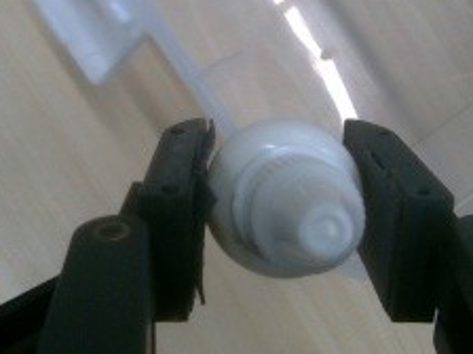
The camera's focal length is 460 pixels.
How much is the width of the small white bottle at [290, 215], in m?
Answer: 0.025 meters
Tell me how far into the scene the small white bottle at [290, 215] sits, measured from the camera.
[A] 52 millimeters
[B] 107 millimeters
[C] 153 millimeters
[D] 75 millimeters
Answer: [D] 75 millimeters
